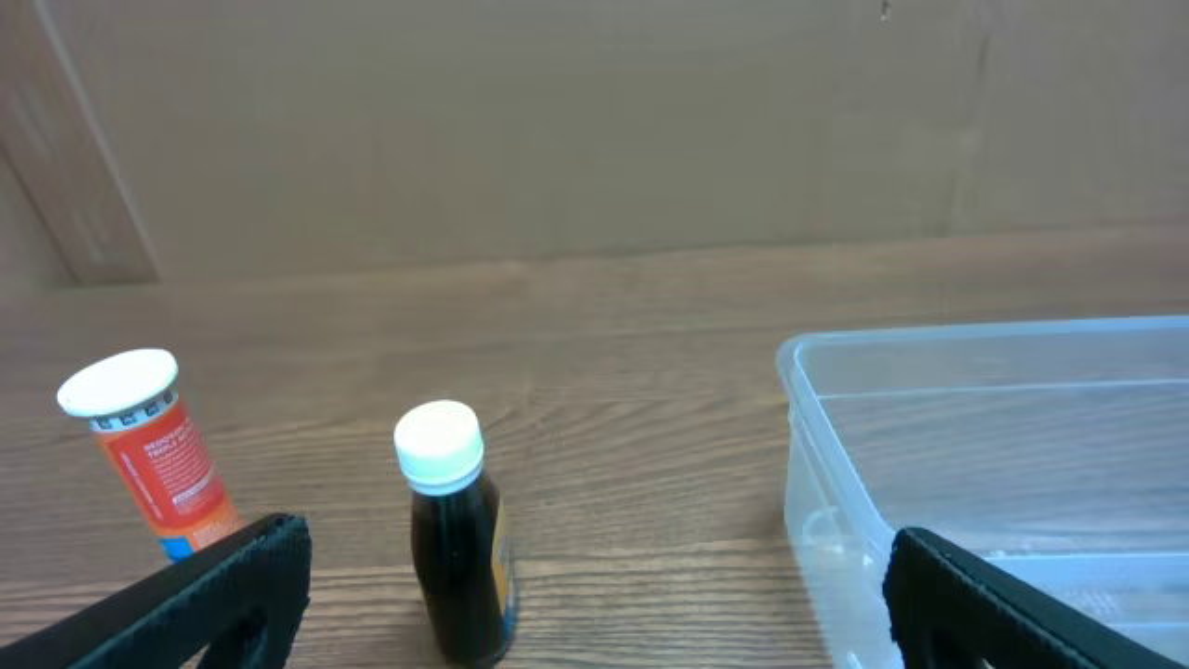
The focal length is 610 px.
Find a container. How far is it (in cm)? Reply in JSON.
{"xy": [989, 433], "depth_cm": 29.3}
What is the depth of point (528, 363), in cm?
45.0
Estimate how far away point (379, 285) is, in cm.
58.3
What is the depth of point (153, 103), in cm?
53.7
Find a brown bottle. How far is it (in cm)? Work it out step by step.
Position in the image: (459, 545)
Edges: (412, 541), (504, 527)
Span in pixels = sqrt((504 - 412)^2 + (541 - 527)^2) = 93 px
Real span ≈ 3.4 cm
Depth = focal length * real span / span in pixels = 610 * 3.4 / 93 = 22.3 cm
